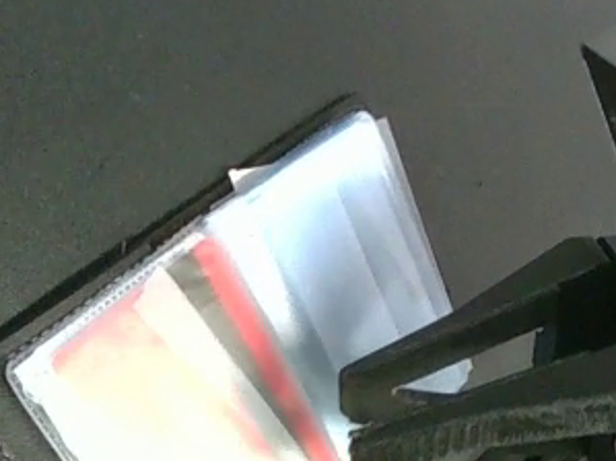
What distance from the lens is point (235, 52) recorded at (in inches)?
8.95

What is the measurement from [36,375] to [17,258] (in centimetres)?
2.6

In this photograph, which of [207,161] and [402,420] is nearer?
[402,420]

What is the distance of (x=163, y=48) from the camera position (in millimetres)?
210

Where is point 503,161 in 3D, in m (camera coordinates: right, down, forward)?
(0.080, -0.028, 0.329)

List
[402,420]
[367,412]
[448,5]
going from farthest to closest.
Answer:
[448,5]
[367,412]
[402,420]

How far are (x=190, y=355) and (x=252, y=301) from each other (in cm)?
2.4

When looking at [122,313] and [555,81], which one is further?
[555,81]

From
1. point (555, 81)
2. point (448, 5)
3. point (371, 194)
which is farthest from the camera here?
point (555, 81)

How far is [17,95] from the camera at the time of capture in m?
0.179

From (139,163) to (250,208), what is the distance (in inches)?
1.21

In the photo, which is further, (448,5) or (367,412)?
(448,5)

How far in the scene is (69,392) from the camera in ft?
0.553

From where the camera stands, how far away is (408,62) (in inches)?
11.35

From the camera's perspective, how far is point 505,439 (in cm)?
17.7

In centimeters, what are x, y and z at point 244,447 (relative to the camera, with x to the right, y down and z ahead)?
(-1.6, 5.5, 20.1)

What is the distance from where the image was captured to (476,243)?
307 millimetres

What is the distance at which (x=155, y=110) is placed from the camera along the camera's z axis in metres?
0.205

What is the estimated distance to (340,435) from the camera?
22.7 centimetres

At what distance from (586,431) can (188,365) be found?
0.093 meters

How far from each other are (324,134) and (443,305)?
0.246 ft

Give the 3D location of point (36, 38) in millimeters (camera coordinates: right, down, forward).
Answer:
(-58, -41, 184)

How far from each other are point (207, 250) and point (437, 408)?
69 millimetres
